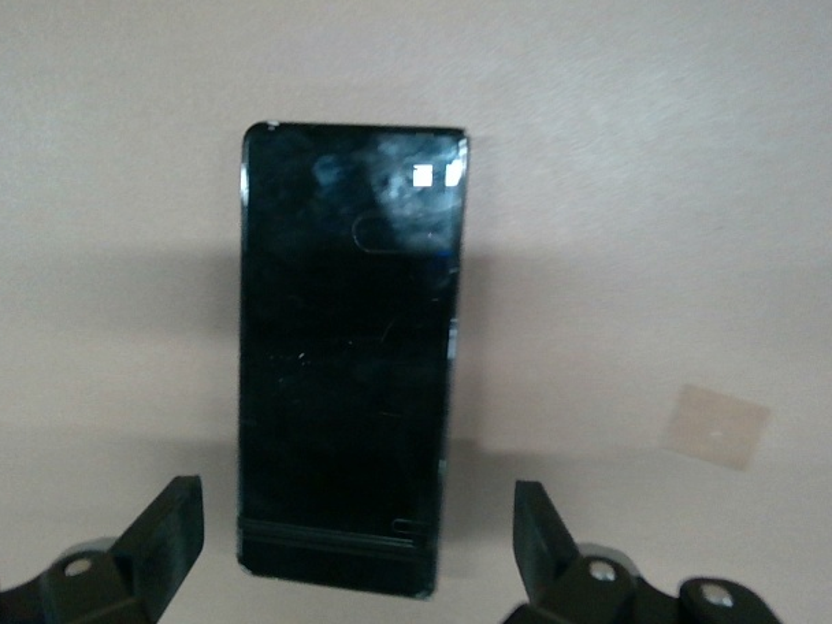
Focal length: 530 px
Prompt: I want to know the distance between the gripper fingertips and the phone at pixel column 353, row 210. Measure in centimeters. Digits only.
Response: 8.6

